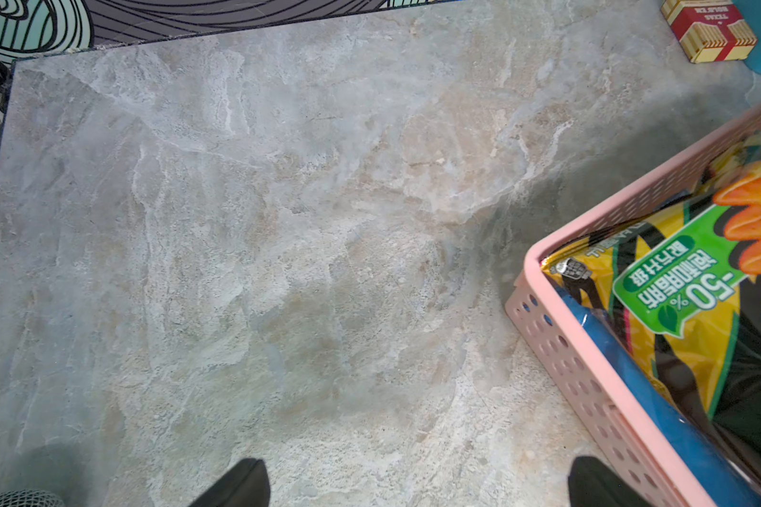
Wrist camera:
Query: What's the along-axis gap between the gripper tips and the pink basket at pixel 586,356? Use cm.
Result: 7.4 centimetres
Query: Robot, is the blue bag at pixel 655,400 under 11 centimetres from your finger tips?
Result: no
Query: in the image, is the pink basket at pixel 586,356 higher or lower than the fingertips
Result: higher
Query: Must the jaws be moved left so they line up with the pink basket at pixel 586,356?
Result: no
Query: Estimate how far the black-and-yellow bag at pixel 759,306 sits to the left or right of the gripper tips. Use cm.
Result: right by 16.4 centimetres
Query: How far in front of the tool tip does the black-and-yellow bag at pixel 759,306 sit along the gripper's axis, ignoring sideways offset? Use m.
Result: 0.072 metres
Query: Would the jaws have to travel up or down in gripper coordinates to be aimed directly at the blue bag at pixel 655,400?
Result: down
